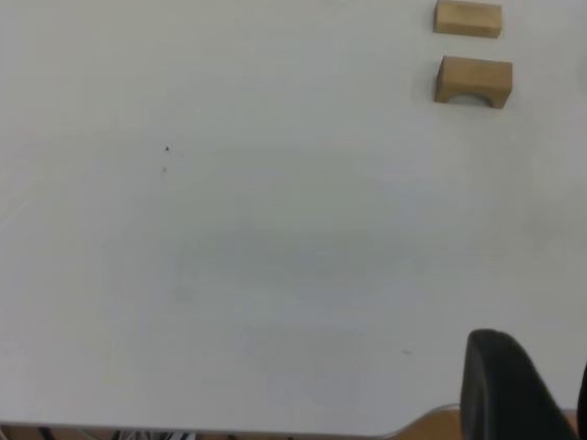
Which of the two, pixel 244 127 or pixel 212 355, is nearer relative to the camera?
pixel 212 355

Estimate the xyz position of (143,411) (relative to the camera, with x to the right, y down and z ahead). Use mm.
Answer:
(-109, 139, 463)

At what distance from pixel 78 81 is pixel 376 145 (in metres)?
0.28

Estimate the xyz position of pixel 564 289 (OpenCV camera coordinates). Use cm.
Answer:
(21.5, 5.5, 50.0)

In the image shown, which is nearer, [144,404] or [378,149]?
[144,404]

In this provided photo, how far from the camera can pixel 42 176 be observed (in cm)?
54.9

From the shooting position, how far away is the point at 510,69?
21.81 inches

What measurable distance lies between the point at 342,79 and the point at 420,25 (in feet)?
0.33

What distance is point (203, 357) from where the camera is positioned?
18.89 inches

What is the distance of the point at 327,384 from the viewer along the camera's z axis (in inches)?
18.51

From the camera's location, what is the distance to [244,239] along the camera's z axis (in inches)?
20.54

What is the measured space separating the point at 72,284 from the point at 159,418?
0.424 feet

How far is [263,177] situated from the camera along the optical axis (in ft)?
1.79

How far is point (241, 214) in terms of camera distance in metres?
0.53

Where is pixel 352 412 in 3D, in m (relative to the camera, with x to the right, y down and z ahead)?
(0.043, 0.141, 0.461)

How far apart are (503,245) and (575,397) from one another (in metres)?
0.13

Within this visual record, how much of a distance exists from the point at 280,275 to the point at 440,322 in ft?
0.43

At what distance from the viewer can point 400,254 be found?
515 millimetres

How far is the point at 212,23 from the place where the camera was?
2.039ft

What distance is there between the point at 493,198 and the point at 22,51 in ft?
1.48
